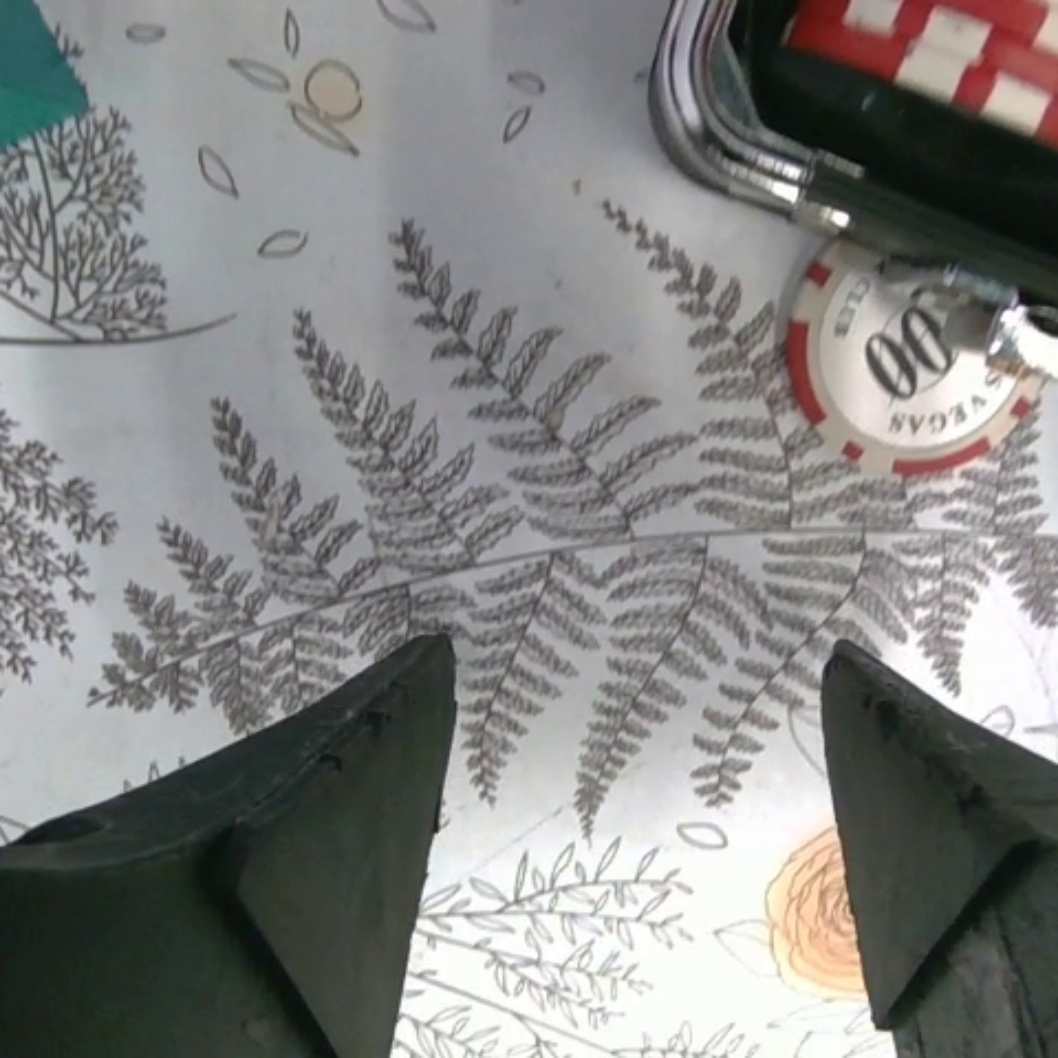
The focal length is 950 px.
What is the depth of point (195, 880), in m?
0.065
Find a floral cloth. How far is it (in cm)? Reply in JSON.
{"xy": [278, 384], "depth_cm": 13.8}
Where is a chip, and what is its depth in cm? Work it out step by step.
Location: (909, 402)
Opposite edges: (790, 321), (1009, 429)
Size in pixels = sqrt((1009 - 790)**2 + (429 - 321)**2) = 244 px
Physical size ~ 3.8 cm
Depth = focal length * physical size / size in pixels = 950 * 3.8 / 244 = 14.8 cm
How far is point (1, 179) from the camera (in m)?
0.127
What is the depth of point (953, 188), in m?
0.100
